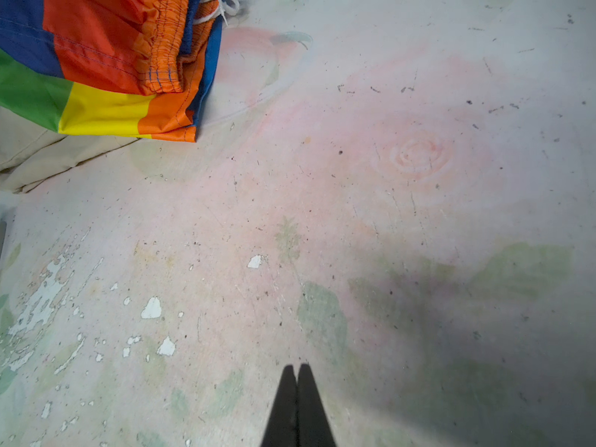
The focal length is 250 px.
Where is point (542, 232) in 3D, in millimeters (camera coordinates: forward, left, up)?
(148, -141, -5)

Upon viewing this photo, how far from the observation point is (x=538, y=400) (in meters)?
0.125

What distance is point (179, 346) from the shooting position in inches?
7.54

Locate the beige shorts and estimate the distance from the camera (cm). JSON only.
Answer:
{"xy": [31, 158], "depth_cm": 31.2}

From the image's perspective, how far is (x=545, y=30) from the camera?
189 mm

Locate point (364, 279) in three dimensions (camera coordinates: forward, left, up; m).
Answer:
(0.168, -0.044, -0.035)

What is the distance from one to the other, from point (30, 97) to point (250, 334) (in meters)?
0.280

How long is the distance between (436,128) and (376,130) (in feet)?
0.137

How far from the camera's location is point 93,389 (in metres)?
0.202

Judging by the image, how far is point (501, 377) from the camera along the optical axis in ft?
0.432

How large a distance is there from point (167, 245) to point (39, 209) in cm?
22.8

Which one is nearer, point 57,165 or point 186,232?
point 186,232

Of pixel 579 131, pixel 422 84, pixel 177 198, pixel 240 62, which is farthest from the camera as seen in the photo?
pixel 240 62

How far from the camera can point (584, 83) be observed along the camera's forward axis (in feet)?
0.554

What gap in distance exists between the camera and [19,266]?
287 millimetres

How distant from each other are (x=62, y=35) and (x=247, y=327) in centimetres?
28.1

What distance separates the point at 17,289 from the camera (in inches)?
10.80

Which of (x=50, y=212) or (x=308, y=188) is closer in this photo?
(x=308, y=188)
